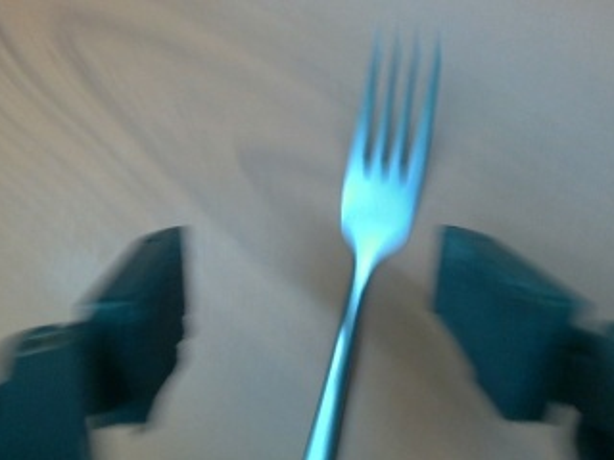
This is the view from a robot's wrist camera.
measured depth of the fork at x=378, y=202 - 141 millimetres
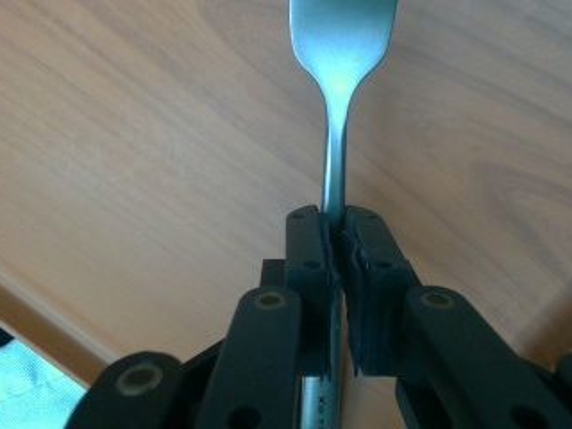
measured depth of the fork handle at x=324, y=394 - 87 millimetres
